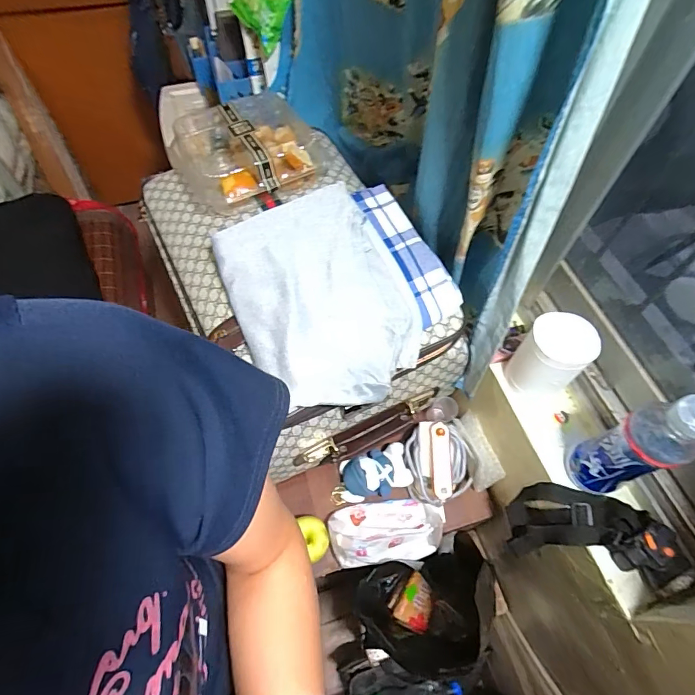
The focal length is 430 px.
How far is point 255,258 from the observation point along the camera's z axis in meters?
0.605

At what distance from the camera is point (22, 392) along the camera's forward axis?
147 mm

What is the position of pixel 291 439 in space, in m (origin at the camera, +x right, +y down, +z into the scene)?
(-0.086, 0.140, 0.647)

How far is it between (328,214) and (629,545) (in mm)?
584

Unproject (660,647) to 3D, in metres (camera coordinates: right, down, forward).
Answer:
(0.348, 0.333, 0.474)

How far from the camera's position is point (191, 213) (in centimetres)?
72.3

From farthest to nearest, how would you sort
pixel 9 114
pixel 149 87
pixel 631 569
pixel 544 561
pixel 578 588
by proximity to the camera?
pixel 9 114
pixel 149 87
pixel 544 561
pixel 578 588
pixel 631 569

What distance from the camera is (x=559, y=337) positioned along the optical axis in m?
0.561

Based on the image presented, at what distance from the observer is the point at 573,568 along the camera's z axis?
0.586 meters

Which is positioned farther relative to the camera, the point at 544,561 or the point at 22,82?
the point at 22,82

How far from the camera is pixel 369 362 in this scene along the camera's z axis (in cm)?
58.1

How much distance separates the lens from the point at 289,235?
621 millimetres

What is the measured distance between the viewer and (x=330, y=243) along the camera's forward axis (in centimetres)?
61.9

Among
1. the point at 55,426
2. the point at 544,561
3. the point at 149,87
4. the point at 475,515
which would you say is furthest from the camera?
the point at 149,87

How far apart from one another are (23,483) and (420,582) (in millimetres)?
825

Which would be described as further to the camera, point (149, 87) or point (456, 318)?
point (149, 87)

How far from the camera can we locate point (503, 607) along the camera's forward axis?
842 mm

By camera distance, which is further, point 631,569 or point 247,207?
point 247,207

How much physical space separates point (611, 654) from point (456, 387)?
42.3cm

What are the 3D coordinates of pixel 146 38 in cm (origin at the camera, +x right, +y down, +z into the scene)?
(-51.9, -79.8, 110.1)

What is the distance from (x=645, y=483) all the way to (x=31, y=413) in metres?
0.676

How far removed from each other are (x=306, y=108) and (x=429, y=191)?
489 millimetres

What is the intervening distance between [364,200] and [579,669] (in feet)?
2.592
